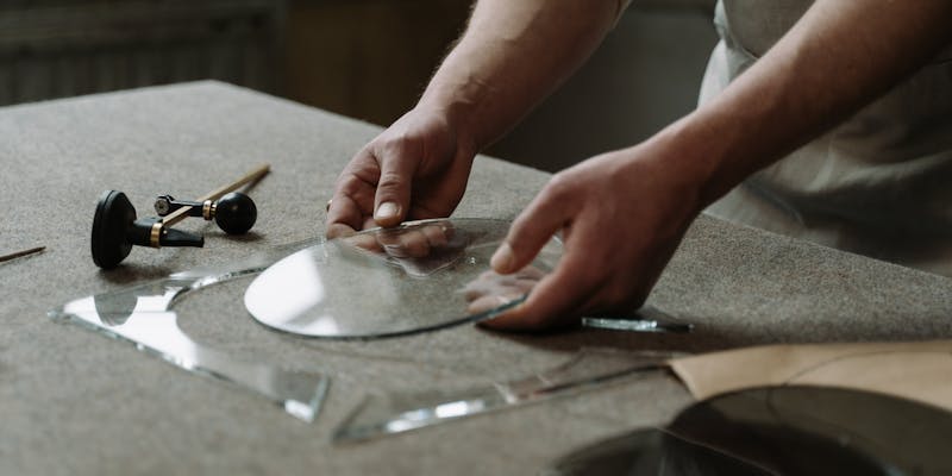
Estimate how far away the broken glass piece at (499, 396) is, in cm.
64.4
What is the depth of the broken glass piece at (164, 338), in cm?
73.7
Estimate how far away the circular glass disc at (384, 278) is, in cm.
79.0
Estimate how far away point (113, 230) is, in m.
0.862
